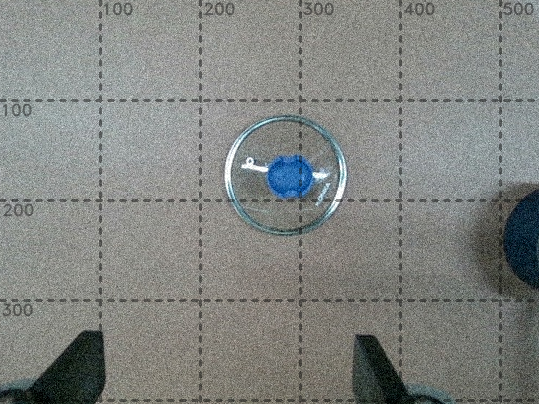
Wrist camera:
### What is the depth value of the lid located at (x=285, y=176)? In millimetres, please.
558 millimetres.

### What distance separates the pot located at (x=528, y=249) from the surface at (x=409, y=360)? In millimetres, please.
232 millimetres.

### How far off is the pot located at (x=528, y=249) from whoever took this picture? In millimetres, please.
580 millimetres.

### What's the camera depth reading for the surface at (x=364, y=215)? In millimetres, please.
623 millimetres.

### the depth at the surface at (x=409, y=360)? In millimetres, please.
642 millimetres.

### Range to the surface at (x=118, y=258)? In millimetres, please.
603 millimetres.

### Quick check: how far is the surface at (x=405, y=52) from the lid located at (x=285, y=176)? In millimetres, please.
256 millimetres.

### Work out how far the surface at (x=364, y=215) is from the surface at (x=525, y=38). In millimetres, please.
348 millimetres.

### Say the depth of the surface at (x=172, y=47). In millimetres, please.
588 millimetres.

